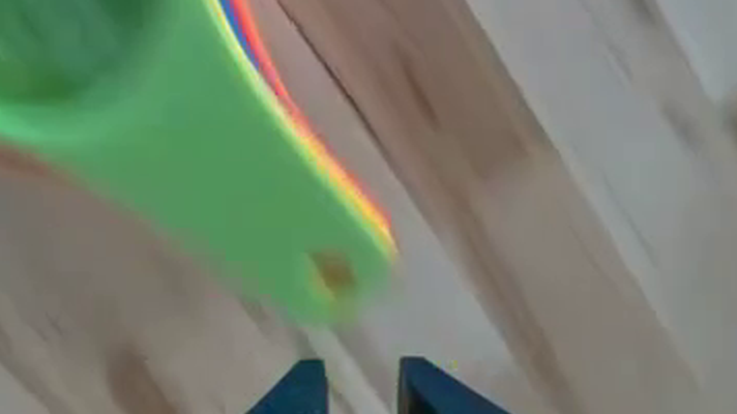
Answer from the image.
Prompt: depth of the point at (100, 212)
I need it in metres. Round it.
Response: 0.20 m

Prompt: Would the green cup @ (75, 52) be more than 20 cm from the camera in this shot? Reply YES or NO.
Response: NO

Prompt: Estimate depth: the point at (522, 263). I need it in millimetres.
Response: 214 mm

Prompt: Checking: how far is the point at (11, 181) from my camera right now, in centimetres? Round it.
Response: 20 cm

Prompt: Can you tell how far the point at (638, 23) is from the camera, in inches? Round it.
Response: 8 in

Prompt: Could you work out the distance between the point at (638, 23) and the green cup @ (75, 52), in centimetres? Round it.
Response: 15 cm

